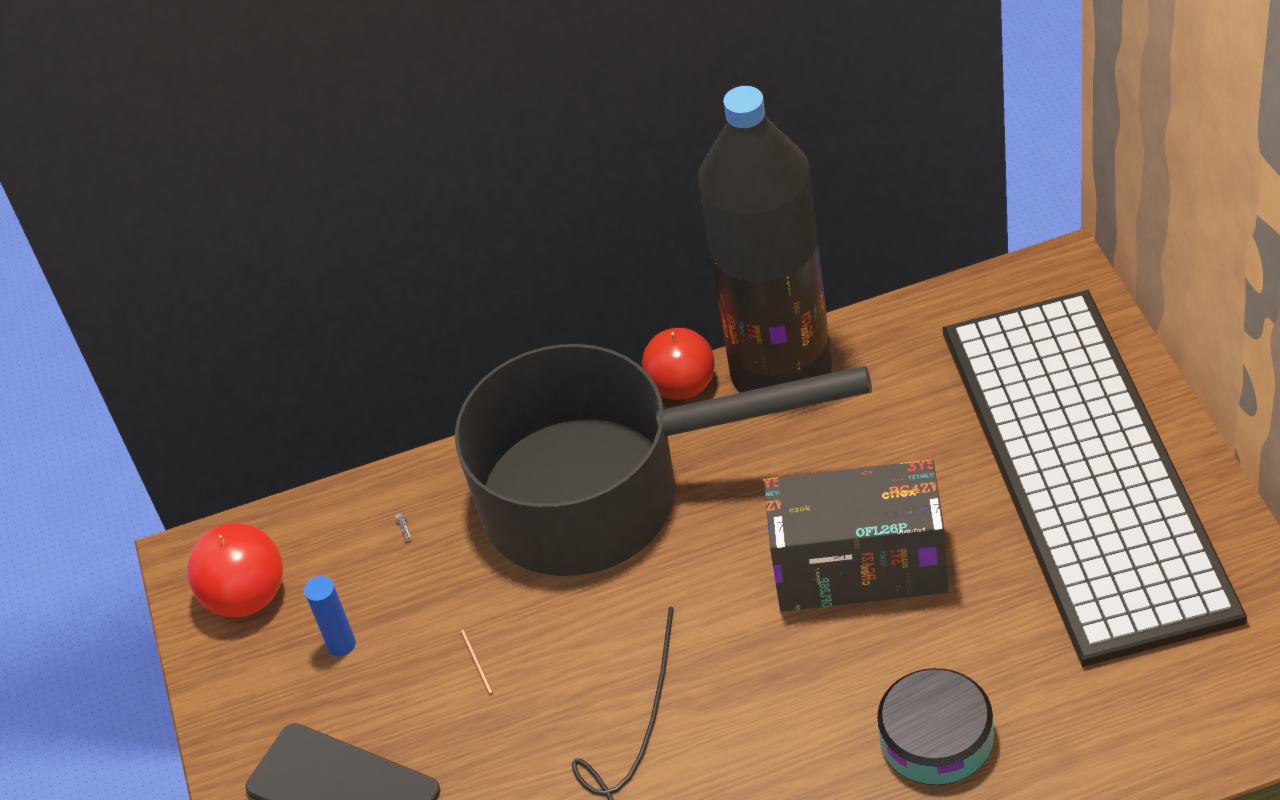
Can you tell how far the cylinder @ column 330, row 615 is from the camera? 6.1 feet
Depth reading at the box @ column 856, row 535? 5.9 feet
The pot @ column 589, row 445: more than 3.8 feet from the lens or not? Yes
